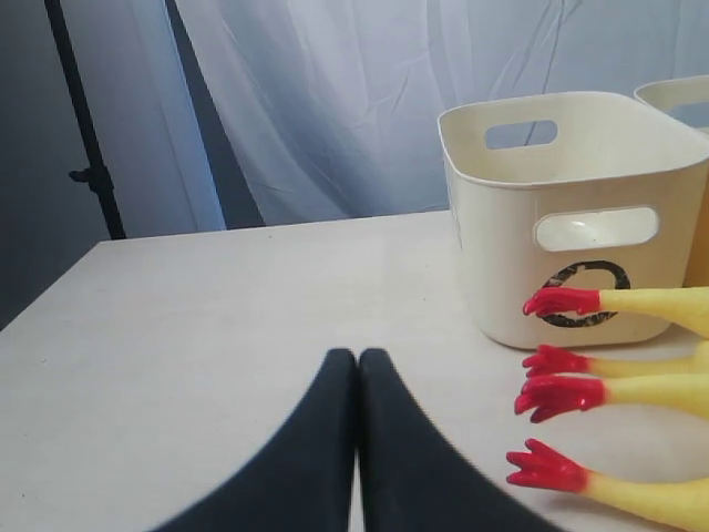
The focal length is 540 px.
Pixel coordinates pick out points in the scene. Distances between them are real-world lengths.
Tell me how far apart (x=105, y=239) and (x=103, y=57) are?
393mm

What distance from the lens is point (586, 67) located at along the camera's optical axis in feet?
2.377

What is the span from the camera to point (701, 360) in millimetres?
324

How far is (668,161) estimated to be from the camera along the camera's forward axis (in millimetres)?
436

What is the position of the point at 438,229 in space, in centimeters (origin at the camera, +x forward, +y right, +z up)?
(64.2, 10.0, 1.3)

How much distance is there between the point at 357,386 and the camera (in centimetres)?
9.7

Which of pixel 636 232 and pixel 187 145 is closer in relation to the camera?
pixel 636 232

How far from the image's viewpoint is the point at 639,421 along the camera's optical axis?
0.355m

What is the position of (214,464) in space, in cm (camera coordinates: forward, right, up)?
(36.8, -9.3, -15.0)

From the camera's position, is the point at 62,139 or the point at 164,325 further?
the point at 62,139

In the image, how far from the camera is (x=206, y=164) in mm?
1076

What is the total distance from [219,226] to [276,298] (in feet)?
2.014

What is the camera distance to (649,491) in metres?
0.283

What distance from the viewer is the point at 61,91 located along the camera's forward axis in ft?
3.449

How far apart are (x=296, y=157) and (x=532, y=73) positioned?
41.2cm

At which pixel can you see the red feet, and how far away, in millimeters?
[561,392], 285 millimeters

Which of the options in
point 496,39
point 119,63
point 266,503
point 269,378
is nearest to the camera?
point 266,503

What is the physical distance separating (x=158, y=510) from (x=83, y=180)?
0.589 metres

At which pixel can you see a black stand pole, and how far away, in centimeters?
(86, 134), 77.8 centimeters
